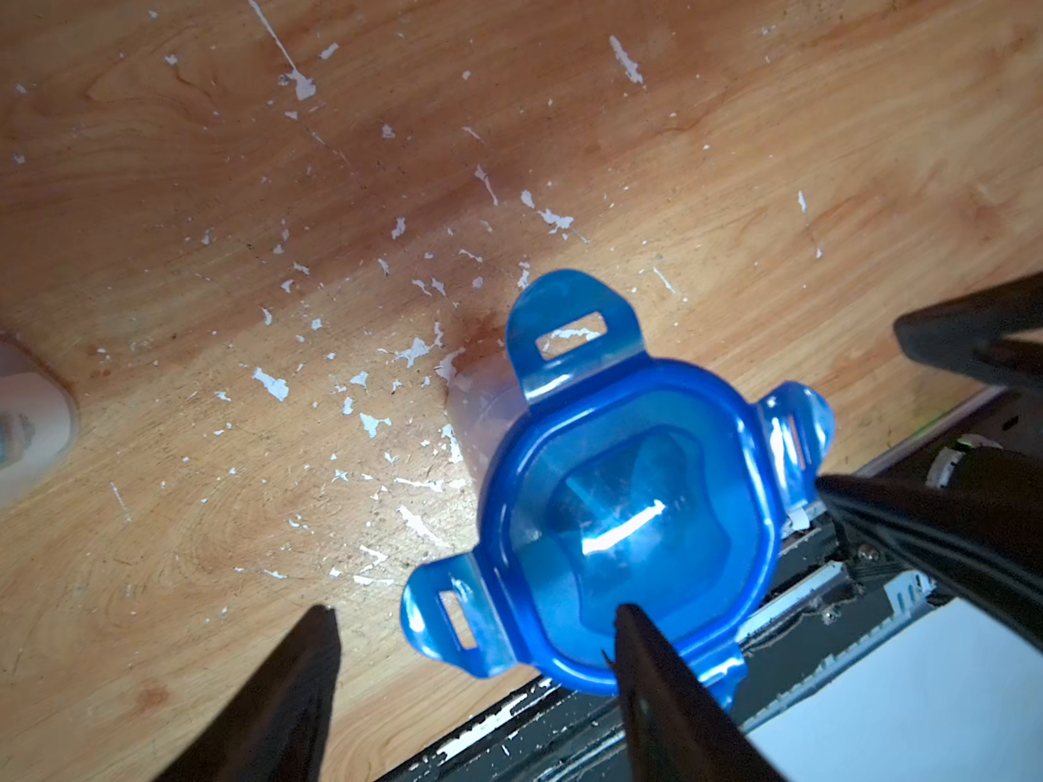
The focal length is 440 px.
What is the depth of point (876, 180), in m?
0.284
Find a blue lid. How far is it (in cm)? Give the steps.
Pixel: (667, 539)
Edges: (556, 681), (679, 361)
Size in pixels = √((679 - 556)² + (681 - 361)²) = 343 px
Actual size ≈ 8.2 cm
Depth = focal length × actual size / size in pixels = 440 × 8.2 / 343 = 10.5 cm
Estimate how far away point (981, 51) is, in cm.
28.8
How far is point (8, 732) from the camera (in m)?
0.227
